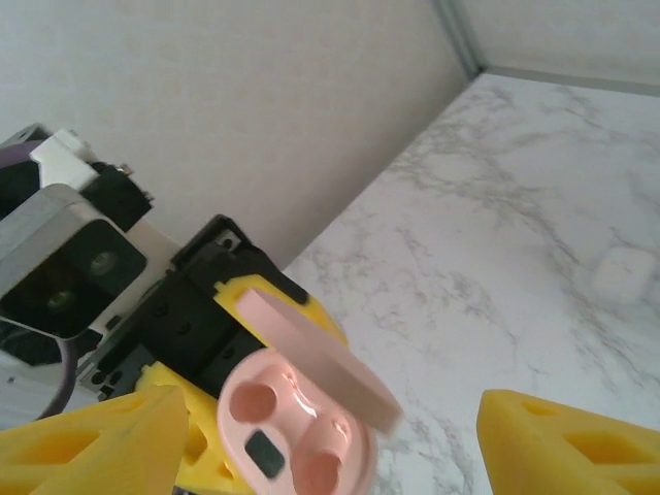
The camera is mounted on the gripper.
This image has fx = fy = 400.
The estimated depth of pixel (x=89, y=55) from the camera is 54.5 centimeters.
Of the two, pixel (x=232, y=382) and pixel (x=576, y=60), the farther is pixel (x=576, y=60).
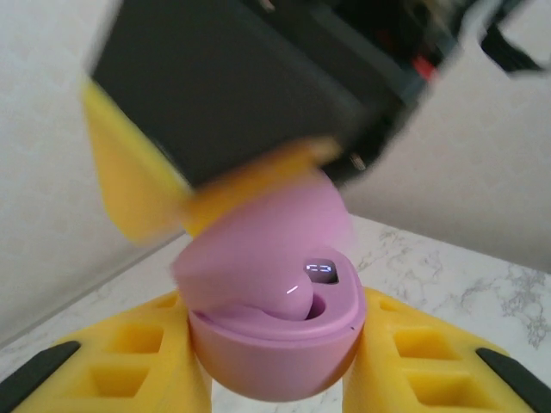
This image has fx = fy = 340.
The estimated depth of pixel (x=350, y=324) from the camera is 6.6 centimeters.
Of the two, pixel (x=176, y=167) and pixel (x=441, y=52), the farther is pixel (x=441, y=52).
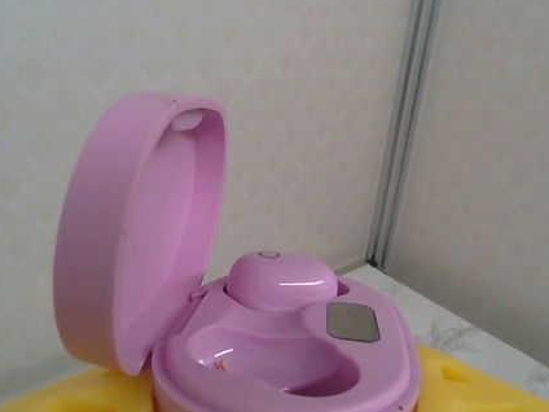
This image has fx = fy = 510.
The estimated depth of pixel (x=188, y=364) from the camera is 7.3 centimeters.
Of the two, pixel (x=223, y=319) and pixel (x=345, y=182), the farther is pixel (x=345, y=182).
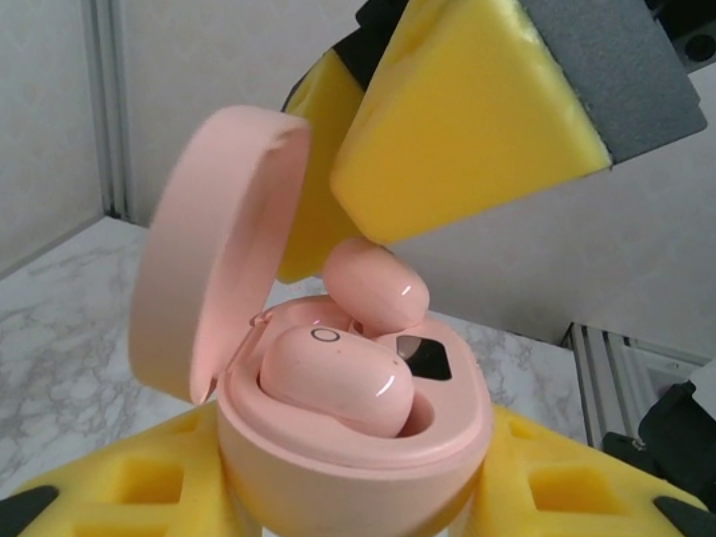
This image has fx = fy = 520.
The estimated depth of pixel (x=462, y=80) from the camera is 7.4 centimeters.
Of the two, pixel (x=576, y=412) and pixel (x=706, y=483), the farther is pixel (x=576, y=412).
